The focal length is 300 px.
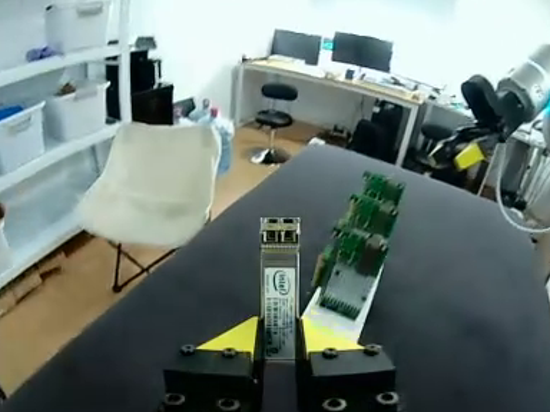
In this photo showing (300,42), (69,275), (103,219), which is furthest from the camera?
(300,42)

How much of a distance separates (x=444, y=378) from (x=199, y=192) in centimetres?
111.4

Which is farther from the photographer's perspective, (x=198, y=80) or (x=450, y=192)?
(x=198, y=80)

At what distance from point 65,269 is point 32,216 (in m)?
0.376

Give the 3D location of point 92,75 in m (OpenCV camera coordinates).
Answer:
(-1.143, -0.818, 1.504)

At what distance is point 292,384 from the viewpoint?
29.5cm

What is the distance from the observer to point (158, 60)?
1.640 meters

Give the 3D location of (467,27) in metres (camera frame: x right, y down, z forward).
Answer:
(1.846, -1.722, 2.082)

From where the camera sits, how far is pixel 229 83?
9.350 feet

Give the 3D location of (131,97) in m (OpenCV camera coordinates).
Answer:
(-0.786, -0.590, 1.438)

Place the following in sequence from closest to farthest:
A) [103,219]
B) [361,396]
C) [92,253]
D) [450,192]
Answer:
[361,396]
[450,192]
[103,219]
[92,253]

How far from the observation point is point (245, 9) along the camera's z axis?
100.28 inches

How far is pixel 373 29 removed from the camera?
2.599m

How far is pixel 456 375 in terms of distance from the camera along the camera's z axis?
298mm

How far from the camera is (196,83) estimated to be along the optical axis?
2.467 meters

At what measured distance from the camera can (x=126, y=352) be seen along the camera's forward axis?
11.67 inches

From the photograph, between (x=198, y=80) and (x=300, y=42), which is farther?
(x=300, y=42)

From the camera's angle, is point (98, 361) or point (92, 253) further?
point (92, 253)

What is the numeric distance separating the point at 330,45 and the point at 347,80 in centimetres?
81.0

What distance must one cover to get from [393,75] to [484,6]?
1.284m

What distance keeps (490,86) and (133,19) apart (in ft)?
7.047

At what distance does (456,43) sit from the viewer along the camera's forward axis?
87.50 inches

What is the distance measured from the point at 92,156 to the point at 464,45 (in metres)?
3.320
